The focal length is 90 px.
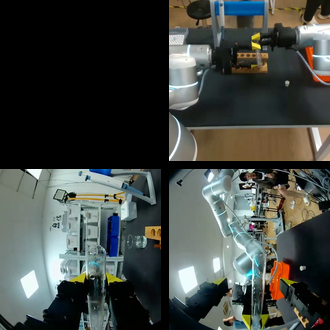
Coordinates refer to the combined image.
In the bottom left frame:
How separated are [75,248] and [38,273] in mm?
1432

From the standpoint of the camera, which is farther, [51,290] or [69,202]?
[51,290]

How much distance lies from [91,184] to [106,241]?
1.692m

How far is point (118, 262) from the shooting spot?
2.061 m

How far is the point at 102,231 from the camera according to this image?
2.249 metres

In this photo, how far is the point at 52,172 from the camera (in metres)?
2.123

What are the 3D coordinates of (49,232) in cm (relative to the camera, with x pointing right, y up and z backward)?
(-95.6, 49.8, -252.4)

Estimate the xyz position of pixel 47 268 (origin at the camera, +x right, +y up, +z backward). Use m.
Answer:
(-1.107, -0.633, -2.803)

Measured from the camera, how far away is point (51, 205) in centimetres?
234.6

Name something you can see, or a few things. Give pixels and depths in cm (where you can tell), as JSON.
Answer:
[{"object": "tube", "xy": [95, 303], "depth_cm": 12.1}, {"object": "glass beaker", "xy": [137, 240]}]

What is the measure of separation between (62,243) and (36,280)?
4.496ft

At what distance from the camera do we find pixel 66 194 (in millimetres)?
1611

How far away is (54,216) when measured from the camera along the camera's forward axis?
239.6 centimetres

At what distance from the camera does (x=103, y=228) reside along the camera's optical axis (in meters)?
2.229

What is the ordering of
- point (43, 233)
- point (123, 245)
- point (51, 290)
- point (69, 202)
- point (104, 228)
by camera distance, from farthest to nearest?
1. point (51, 290)
2. point (43, 233)
3. point (104, 228)
4. point (123, 245)
5. point (69, 202)

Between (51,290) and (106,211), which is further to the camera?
(51,290)

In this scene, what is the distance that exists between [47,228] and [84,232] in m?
1.179

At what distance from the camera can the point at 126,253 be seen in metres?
0.621
